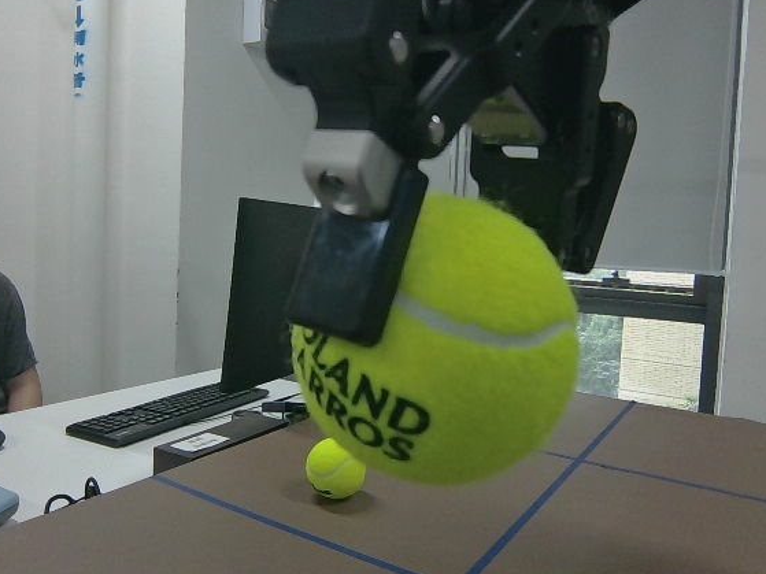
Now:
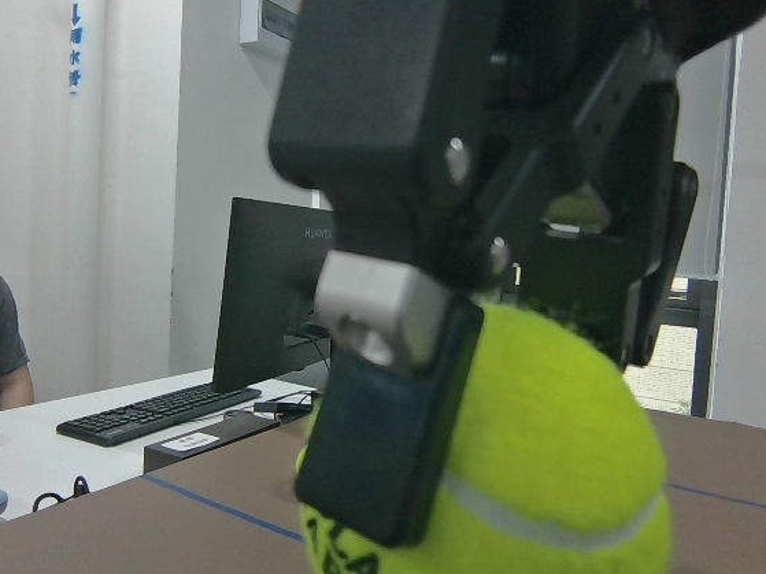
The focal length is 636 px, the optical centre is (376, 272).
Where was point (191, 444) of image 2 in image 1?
[200, 444]
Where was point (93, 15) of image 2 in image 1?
[97, 17]
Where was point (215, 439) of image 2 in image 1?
[225, 439]
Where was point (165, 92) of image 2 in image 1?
[169, 93]
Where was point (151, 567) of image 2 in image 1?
[164, 568]
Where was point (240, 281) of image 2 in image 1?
[248, 281]
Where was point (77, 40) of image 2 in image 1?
[81, 42]
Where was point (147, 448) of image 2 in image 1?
[156, 449]
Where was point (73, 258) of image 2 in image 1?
[79, 259]
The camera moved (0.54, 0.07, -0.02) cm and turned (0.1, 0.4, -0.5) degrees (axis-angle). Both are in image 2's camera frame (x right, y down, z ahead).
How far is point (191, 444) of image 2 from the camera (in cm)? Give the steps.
Match in image 1: (200, 444)
Lens distortion: small
Corrected for the turn = (200, 444) rotated by (-0.1, -0.4, 0.5) degrees = (194, 444)
Disparity in x = 194 - 191 = 3 px, too small to triangulate
Depth by eye: about 97.9 cm
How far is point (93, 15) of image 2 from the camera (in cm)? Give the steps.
Match in image 1: (97, 17)
Lens distortion: small
Corrected for the turn = (97, 17) rotated by (-0.1, -0.4, 0.5) degrees = (94, 15)
Disparity in x = 94 - 93 = 1 px, too small to triangulate
Depth by eye: about 239.3 cm
